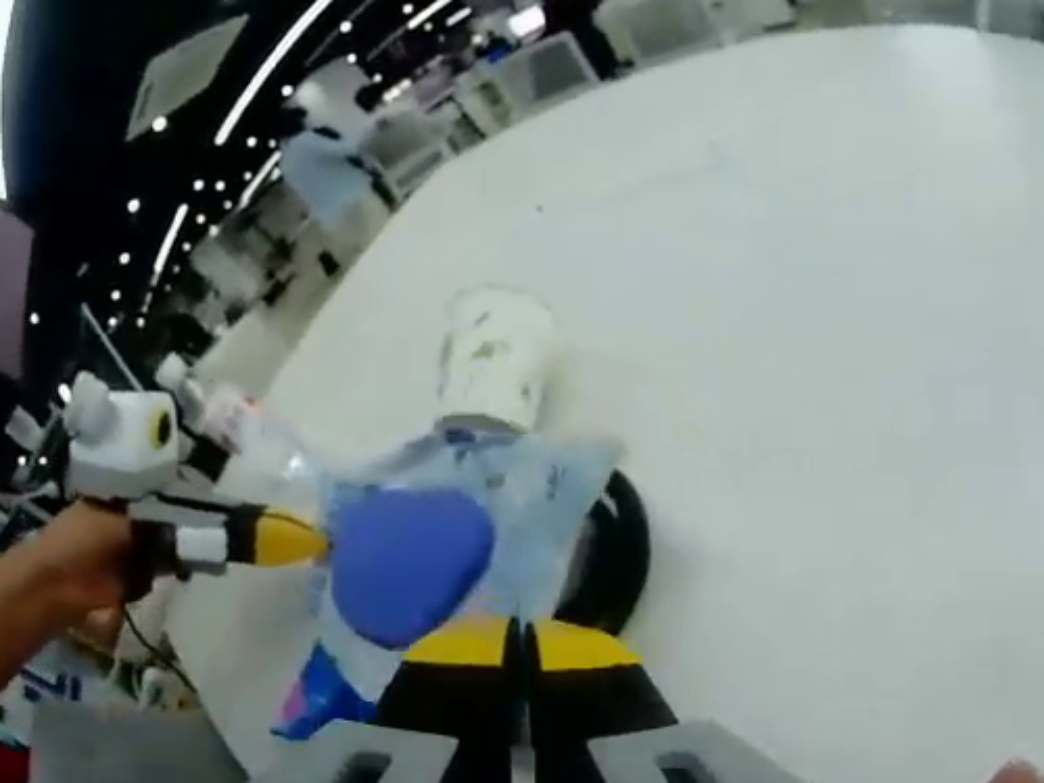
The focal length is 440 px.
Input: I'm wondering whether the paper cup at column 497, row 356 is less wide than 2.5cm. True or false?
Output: false
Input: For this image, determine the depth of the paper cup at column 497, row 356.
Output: About 22.7cm.
